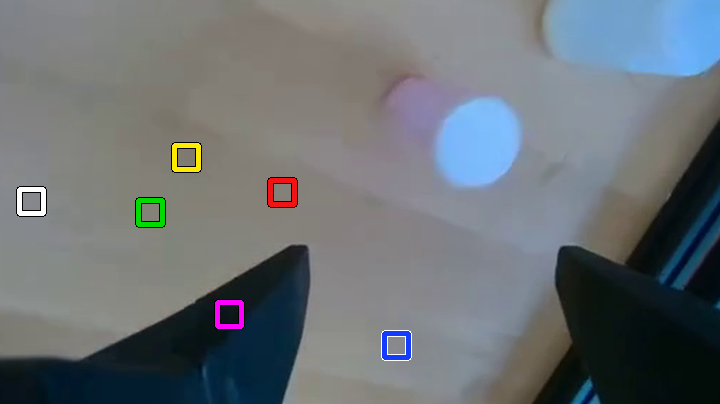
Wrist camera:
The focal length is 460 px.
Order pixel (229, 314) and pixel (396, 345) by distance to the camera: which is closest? pixel (229, 314)
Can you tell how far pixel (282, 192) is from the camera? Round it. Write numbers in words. seven inches
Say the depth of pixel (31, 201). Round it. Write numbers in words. seven inches
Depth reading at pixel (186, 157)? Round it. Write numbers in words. seven inches
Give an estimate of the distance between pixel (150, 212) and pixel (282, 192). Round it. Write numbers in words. two inches
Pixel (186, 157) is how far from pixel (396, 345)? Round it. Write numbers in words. five inches
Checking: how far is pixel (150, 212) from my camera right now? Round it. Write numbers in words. seven inches
